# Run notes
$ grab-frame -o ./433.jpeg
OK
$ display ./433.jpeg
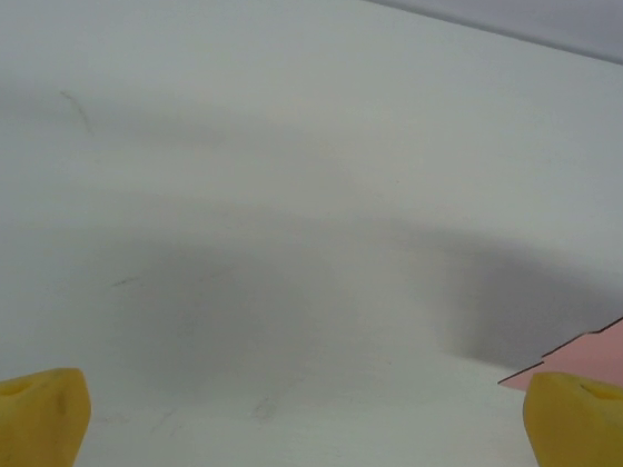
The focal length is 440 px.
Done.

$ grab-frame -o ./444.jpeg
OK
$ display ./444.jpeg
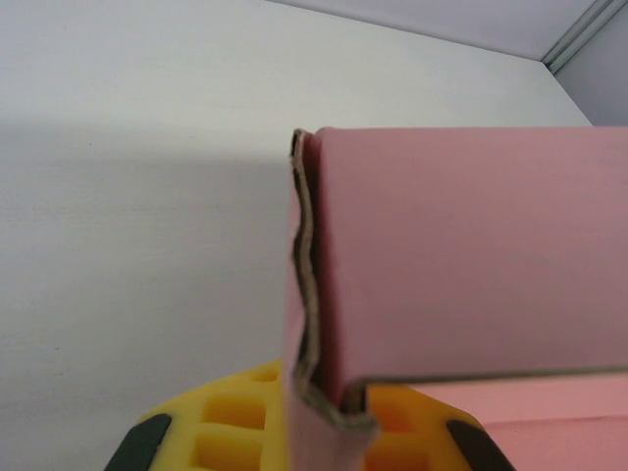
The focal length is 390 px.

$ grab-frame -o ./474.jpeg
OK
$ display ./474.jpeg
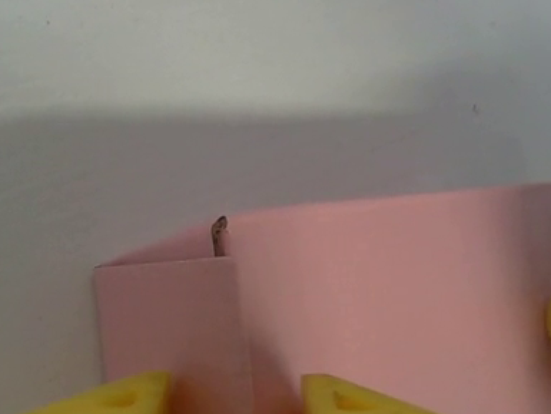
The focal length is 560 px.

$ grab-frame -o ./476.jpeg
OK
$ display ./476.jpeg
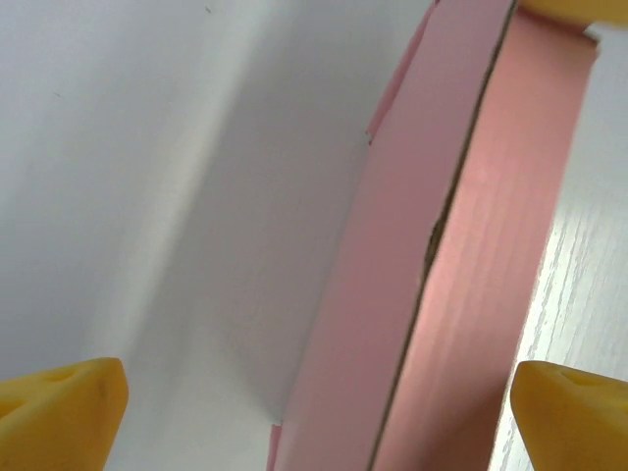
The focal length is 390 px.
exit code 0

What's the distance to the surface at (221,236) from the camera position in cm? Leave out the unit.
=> 19.5
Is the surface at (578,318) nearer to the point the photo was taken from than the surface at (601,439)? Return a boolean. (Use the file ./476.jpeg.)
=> false
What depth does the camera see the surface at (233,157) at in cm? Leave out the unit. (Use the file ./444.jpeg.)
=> 28.4
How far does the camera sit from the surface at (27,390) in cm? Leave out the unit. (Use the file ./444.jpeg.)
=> 17.1
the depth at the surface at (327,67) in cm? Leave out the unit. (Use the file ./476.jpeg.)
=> 20.1
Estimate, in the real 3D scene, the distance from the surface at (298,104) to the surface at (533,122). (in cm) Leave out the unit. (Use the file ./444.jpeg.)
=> 33.5
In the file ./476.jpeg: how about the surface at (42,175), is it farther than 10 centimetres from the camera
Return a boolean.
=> true
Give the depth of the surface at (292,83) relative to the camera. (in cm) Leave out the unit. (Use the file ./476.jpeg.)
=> 20.1
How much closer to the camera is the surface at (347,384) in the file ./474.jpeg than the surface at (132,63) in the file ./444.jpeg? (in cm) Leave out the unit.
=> 21.1
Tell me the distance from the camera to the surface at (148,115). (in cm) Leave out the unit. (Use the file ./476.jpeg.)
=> 20.4
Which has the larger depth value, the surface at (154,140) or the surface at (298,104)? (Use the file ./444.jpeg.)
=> surface at (298,104)
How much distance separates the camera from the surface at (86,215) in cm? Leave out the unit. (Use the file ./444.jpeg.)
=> 22.2
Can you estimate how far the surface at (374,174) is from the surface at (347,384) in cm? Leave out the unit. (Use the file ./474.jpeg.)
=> 10.7
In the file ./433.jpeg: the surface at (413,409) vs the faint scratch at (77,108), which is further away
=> faint scratch at (77,108)
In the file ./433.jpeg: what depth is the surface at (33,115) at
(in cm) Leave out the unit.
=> 27.0
